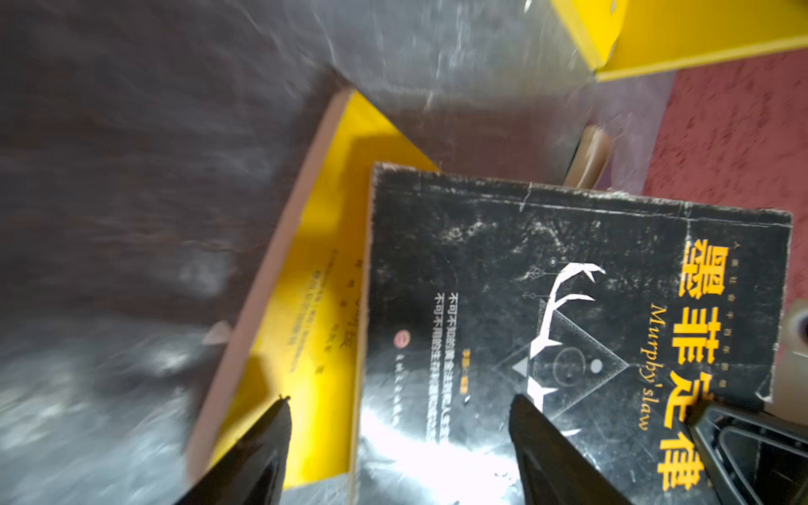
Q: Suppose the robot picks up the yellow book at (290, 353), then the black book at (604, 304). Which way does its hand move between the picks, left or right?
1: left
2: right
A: 2
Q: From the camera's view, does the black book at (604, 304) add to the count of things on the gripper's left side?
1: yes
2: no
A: 2
